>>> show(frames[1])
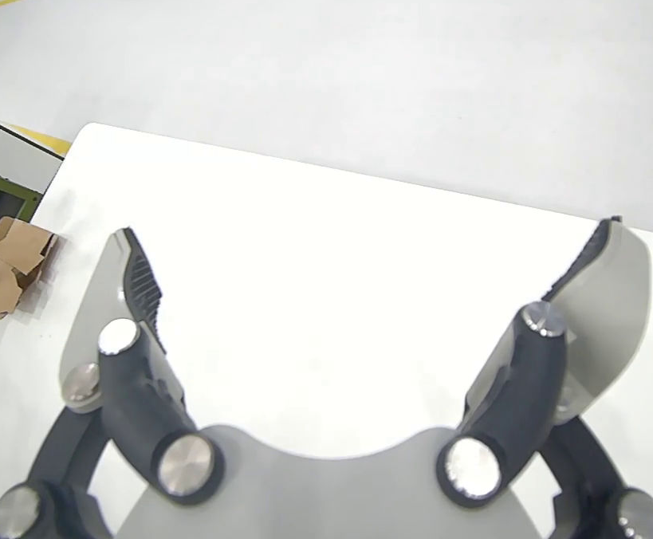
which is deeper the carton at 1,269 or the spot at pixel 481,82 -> The spot at pixel 481,82
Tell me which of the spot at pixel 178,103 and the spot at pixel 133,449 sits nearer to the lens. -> The spot at pixel 133,449
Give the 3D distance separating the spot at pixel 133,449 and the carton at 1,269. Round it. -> About 77 centimeters
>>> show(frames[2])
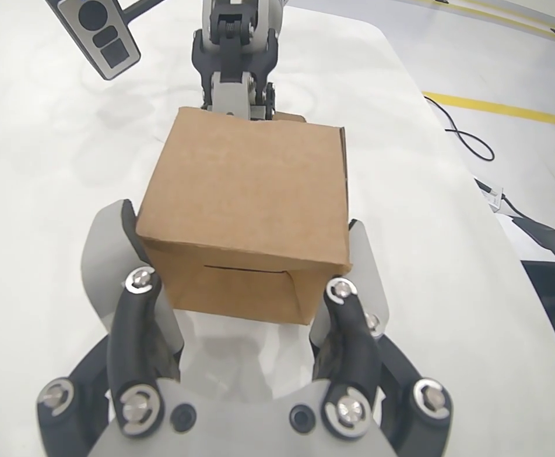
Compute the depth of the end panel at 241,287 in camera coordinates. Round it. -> About 12 centimeters
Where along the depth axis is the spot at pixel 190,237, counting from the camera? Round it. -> About 10 centimeters
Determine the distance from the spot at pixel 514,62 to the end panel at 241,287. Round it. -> About 293 centimeters
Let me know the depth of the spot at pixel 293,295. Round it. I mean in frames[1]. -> About 42 centimeters
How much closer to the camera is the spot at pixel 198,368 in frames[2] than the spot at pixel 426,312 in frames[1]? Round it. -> 20 centimeters
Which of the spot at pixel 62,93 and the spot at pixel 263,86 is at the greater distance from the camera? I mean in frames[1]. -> The spot at pixel 62,93
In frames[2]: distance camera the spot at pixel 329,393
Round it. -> About 6 centimeters
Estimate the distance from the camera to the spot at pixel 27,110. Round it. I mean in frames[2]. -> About 21 centimeters
